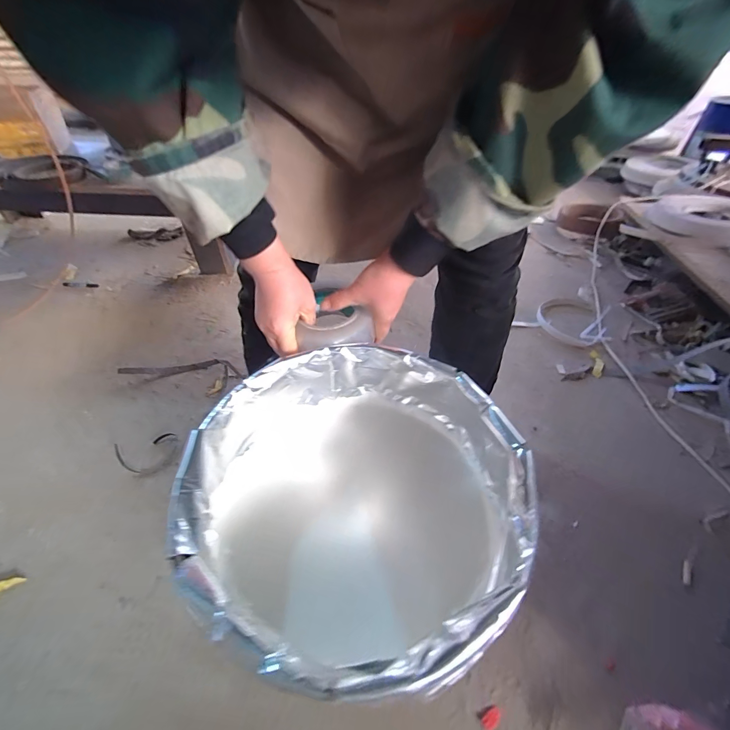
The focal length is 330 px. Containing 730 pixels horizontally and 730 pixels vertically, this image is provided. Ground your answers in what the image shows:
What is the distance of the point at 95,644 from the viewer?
0.494 meters

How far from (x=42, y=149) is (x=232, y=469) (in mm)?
1583

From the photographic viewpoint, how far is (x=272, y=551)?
12.68 inches

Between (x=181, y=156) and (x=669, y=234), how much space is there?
1.472 meters

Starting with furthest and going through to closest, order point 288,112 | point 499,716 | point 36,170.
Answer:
point 36,170, point 499,716, point 288,112

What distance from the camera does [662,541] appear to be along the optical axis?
606 millimetres

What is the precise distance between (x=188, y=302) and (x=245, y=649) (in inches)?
38.49

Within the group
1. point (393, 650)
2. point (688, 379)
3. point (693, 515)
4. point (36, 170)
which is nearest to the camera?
point (393, 650)

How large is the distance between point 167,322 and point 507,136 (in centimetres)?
108.0

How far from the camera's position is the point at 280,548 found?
12.83 inches

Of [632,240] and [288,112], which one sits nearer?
[288,112]

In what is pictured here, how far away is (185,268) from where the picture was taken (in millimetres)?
1263

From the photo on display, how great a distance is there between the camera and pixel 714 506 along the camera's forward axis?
0.634 meters

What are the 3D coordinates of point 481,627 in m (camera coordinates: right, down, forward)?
(0.070, 0.157, 0.200)

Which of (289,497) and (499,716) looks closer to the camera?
(289,497)

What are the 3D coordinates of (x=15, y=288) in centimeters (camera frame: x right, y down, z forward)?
(-120.1, -26.5, 114.7)

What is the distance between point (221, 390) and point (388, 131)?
27.28 inches

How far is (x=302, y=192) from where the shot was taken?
0.401m

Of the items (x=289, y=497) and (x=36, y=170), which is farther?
(x=36, y=170)

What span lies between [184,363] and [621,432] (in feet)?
3.687

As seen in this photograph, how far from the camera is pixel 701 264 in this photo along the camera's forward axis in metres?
0.979

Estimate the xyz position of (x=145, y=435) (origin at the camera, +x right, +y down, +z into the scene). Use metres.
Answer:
(-0.488, 0.156, 0.740)

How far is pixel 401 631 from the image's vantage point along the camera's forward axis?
10.85 inches
